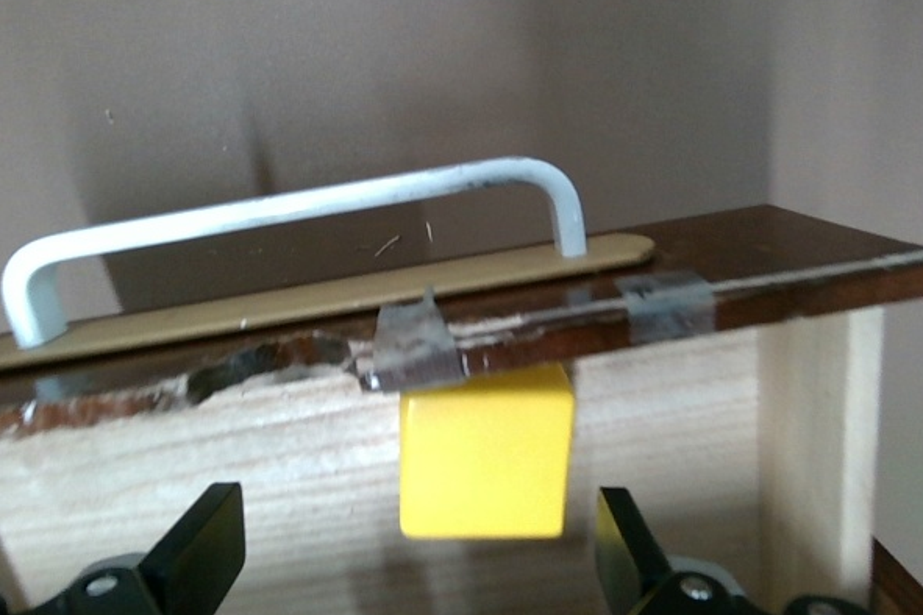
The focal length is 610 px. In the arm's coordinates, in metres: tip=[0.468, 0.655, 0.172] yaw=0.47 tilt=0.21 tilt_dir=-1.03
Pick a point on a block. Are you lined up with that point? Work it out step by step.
Block: pixel (484, 453)
Going straight down, the gripper lands at: (427, 484)
Gap right in the image ~ 0.017 m
Gap up in the image ~ 0.011 m
Image right, in the arm's axes = (cos(yaw), sin(yaw)) = (cos(0.47), sin(0.47)) = (0.892, 0.453)
Image up, in the arm's axes = (-sin(yaw), cos(yaw)) = (-0.453, 0.892)
Move = gap right * image right + gap up * image up = 0.017 * (0.892, 0.453) + 0.011 * (-0.453, 0.892) = (0.010, 0.018) m
Goal = tip + move = (0.468, 0.655) + (0.010, 0.018) = (0.478, 0.673) m
Length of the move = sqrt(0.010**2 + 0.018**2) = 0.021 m
Lined up (within 0.02 m)? 0.021 >= 0.02, so no
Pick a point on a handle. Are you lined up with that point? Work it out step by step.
Handle: pixel (275, 217)
Going straight down, the gripper lands at: (427, 484)
Gap right in the image ~ -0.040 m
Gap up in the image ~ 0.074 m
Image right, in the arm's axes = (cos(yaw), sin(yaw)) = (cos(0.47), sin(0.47)) = (0.892, 0.453)
Image up, in the arm's axes = (-sin(yaw), cos(yaw)) = (-0.453, 0.892)
Move = gap right * image right + gap up * image up = -0.040 * (0.892, 0.453) + 0.074 * (-0.453, 0.892) = (-0.069, 0.048) m
Goal = tip + move = (0.468, 0.655) + (-0.069, 0.048) = (0.399, 0.703) m
Length of the move = sqrt((-0.069)**2 + 0.048**2) = 0.084 m
Lined up (within 0.02 m)? 0.084 >= 0.02, so no
